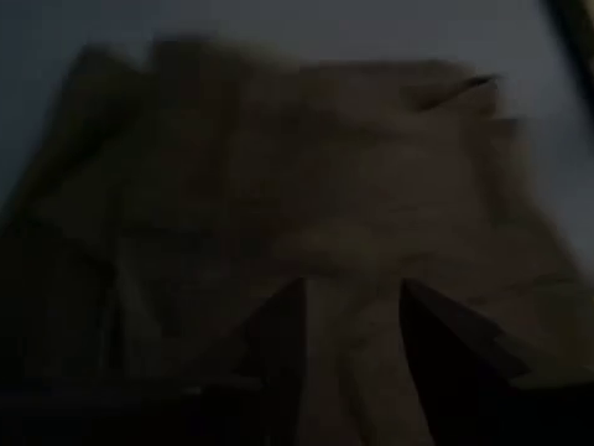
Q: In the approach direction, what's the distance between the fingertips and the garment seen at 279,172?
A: 9.1 cm
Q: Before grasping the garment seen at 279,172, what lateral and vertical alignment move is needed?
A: 3.1 cm to the left / 1.5 cm up
